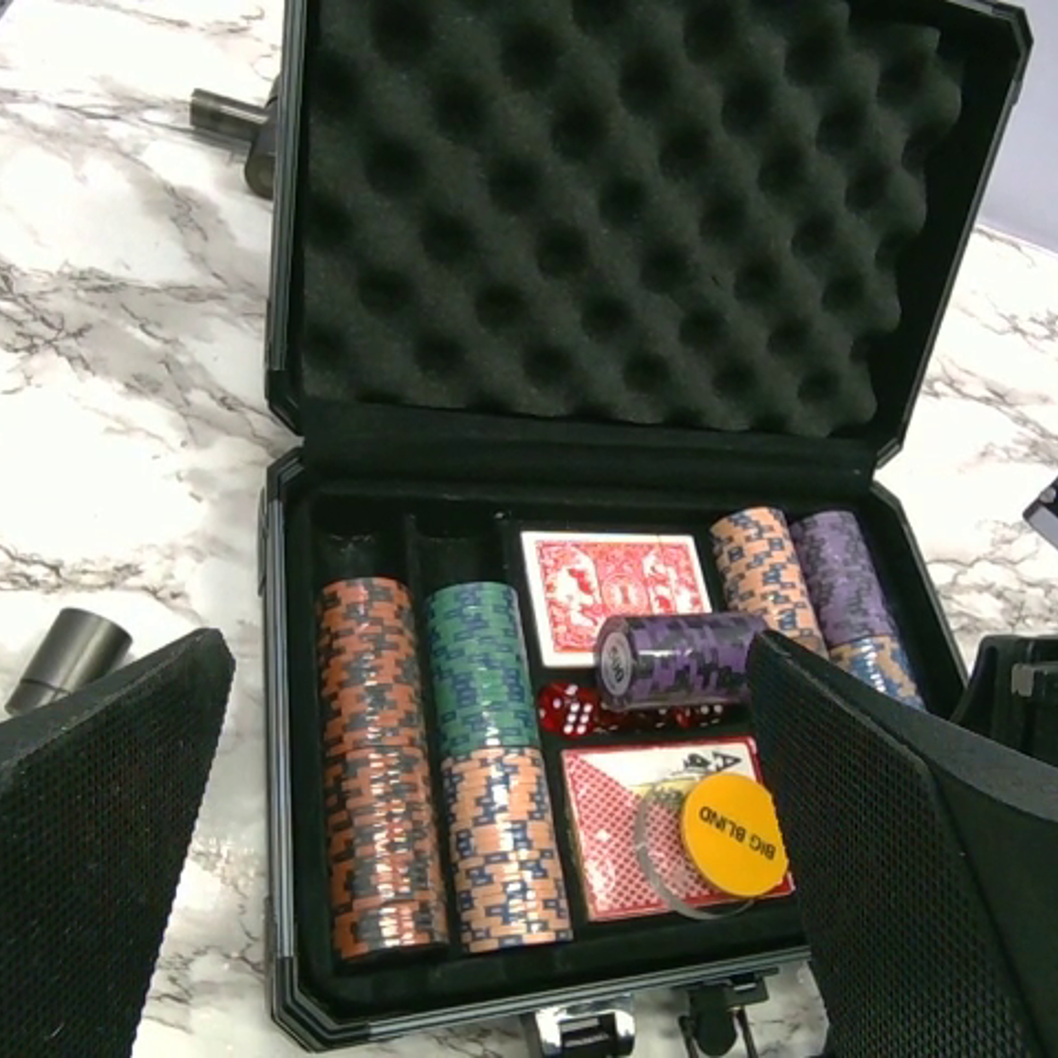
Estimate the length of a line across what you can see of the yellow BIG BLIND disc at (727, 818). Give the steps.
Real span ≈ 4.7 cm
Edge pixels: (716, 774), (747, 898)
Span in the image = √((747 − 716)² + (898 − 774)²) = 128 px
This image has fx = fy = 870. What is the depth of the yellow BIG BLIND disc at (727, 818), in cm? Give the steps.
Distance from the camera = focal length × real span ÷ span in the image = 870 × 4.7 ÷ 128 = 31.9 cm
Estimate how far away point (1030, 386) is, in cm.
64.0
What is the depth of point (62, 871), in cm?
9.5
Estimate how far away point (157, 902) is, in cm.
12.0
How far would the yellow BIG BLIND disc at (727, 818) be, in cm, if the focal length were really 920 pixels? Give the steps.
Distance from the camera = focal length × real span ÷ span in the image = 920 × 4.7 ÷ 128 = 33.8 cm
